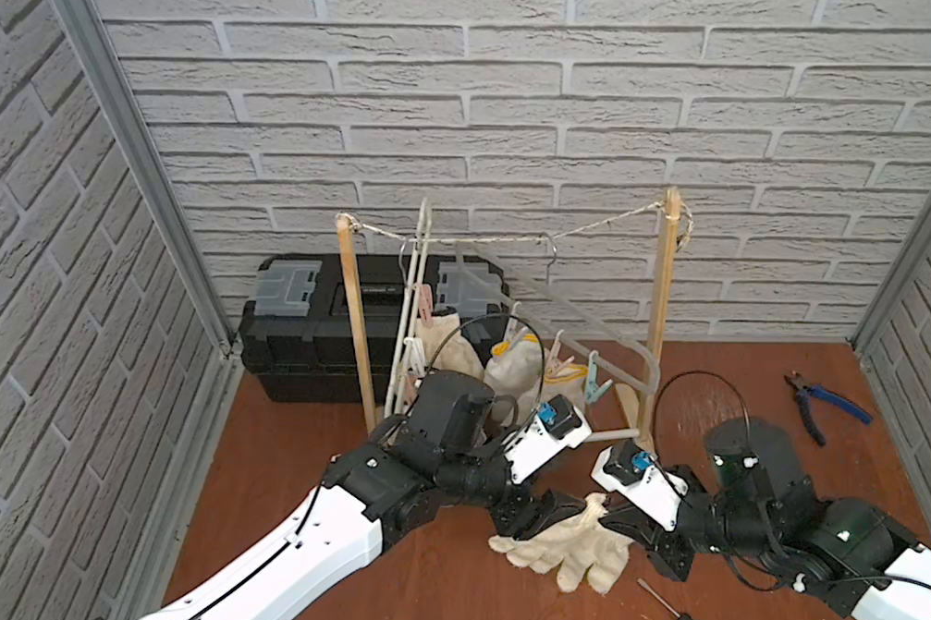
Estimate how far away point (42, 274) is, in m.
0.779
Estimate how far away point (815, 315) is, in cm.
123.4
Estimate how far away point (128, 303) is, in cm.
96.4
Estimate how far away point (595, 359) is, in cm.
83.1
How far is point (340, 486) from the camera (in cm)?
54.1
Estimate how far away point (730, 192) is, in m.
1.046
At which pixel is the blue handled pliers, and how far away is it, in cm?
(805, 392), 114.7 cm
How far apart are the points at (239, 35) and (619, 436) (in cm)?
78.4
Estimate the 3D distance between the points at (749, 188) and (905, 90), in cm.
23.0
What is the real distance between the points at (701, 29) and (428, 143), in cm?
39.8
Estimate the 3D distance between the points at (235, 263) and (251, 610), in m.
0.847
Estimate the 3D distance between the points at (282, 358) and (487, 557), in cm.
43.8
